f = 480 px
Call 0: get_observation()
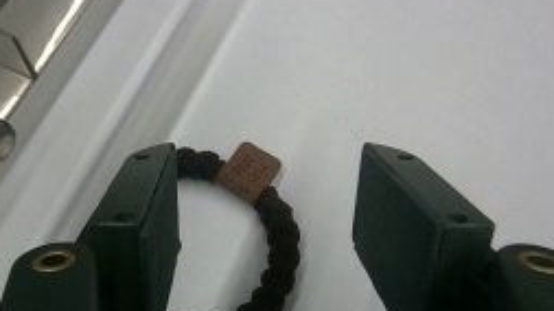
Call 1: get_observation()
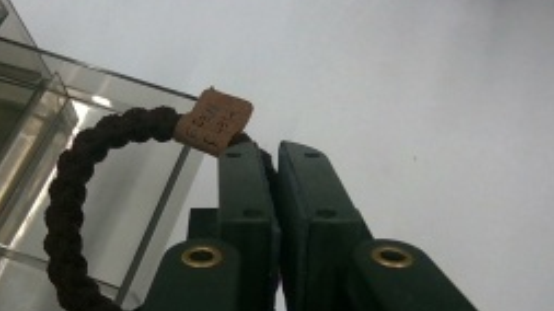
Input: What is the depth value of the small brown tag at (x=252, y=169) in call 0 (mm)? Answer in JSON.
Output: {"value_mm": 141}
